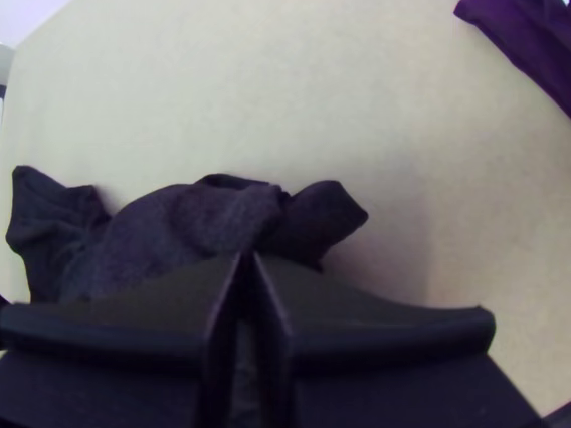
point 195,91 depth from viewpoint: 272 millimetres
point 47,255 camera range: 358 millimetres
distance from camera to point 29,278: 390 millimetres
